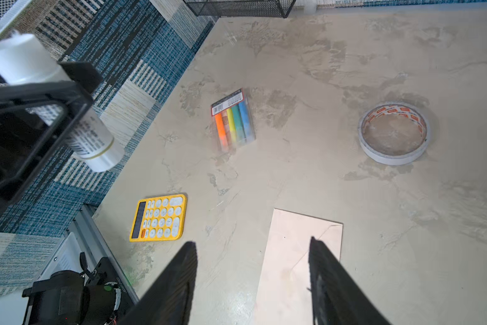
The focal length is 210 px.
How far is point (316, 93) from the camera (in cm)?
42.9
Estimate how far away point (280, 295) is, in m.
0.310
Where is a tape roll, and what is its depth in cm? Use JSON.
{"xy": [392, 132], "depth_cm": 33.5}
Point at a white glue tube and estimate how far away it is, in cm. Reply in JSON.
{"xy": [95, 144], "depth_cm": 14.9}
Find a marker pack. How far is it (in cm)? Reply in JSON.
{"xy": [233, 121], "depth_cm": 48.0}
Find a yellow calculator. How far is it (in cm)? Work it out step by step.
Pixel: (158, 218)
Edges: (157, 197), (159, 240)
Span in the image = sqrt((159 - 157)^2 + (240 - 197)^2) = 43 px
Real span: about 8.7 cm
Distance = focal length * real span / span in the image = 210 * 8.7 / 43 = 42.5 cm
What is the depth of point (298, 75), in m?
0.470
